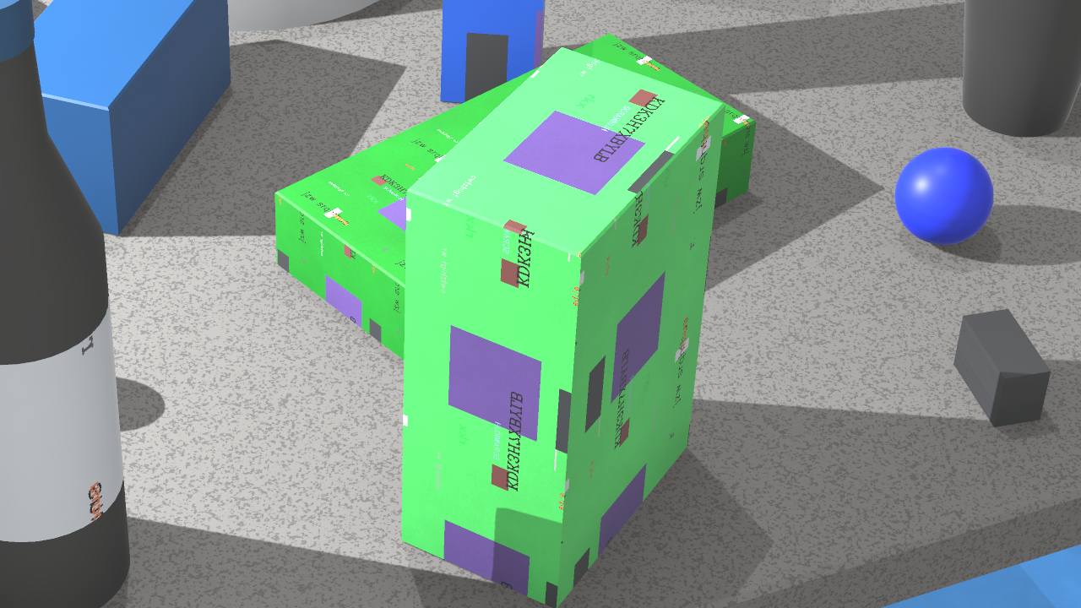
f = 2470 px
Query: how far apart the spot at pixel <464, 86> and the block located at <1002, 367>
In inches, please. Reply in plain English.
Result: Roughly 11.1 inches.
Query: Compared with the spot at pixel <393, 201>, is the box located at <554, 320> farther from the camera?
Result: No.
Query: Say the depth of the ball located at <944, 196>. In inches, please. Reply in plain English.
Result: About 38.8 inches from the camera.
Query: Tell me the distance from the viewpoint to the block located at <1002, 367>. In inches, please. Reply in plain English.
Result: Estimated at 36.0 inches.
